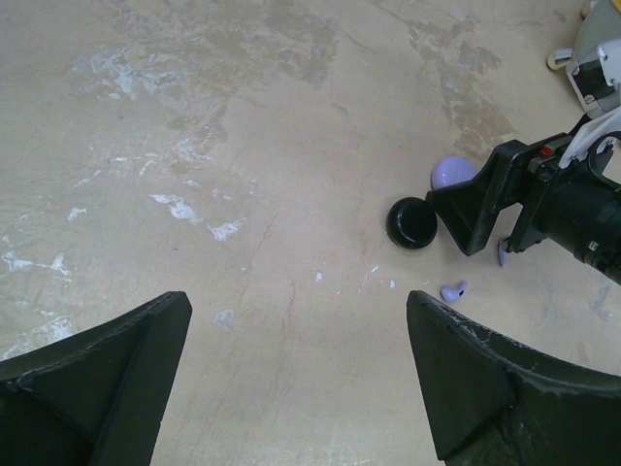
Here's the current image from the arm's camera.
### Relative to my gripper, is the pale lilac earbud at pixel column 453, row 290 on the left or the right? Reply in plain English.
I'm going with right.

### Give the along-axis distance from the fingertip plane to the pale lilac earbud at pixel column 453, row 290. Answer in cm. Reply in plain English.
Looks like 12.0 cm.

